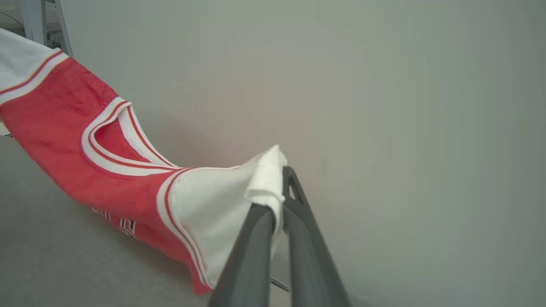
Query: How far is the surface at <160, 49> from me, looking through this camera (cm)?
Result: Looks like 37.8 centimeters.
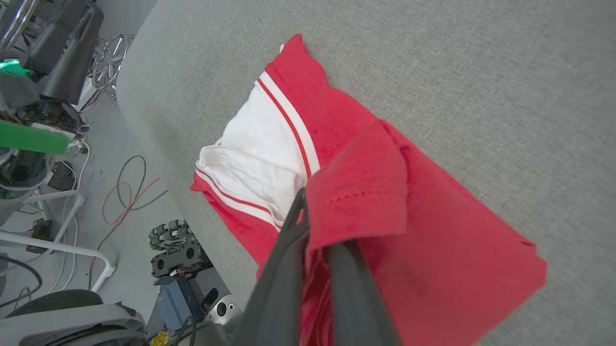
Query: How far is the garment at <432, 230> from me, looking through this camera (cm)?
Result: Looks like 14.2 centimeters.
